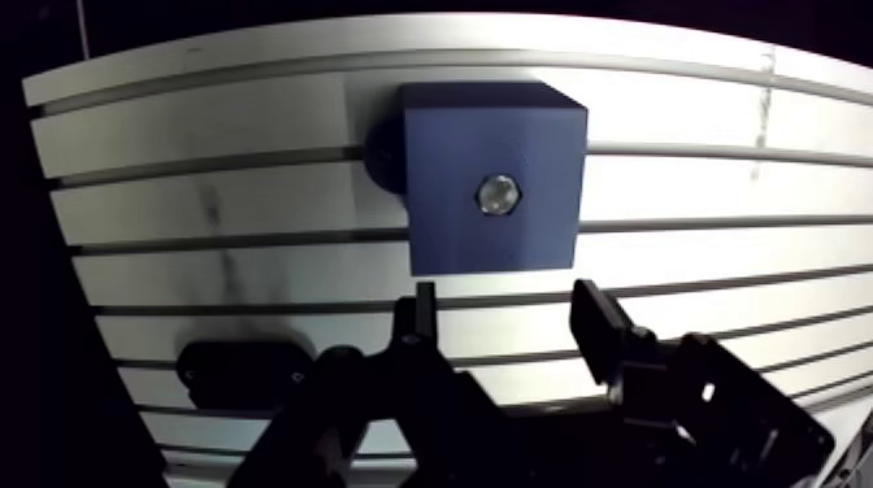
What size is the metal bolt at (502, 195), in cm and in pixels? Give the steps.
Real size ≈ 1.8 cm
Opposite edges: (477, 195), (520, 195)
Size in the image = 520 - 477 = 43 px
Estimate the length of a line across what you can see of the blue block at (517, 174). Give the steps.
Real size ≈ 7.3 cm
Opposite edges: (406, 179), (583, 172)
Size in the image = sqrt((583 - 406)^2 + (179 - 172)^2) = 177 px
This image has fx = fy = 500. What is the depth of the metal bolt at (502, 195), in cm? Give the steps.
Distance from the camera = focal length * real size / size in the image = 500 * 1.8 / 43 = 20.9 cm
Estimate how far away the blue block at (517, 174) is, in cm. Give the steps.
Distance from the camera = focal length * real size / size in the image = 500 * 7.3 / 177 = 20.6 cm
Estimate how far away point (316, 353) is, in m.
0.33
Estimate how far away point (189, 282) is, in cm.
29.9
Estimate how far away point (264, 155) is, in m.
0.27
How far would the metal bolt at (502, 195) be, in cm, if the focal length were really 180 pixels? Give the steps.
Distance from the camera = focal length * real size / size in the image = 180 * 1.8 / 43 = 7.5 cm
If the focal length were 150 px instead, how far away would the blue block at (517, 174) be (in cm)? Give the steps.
Distance from the camera = focal length * real size / size in the image = 150 * 7.3 / 177 = 6.2 cm
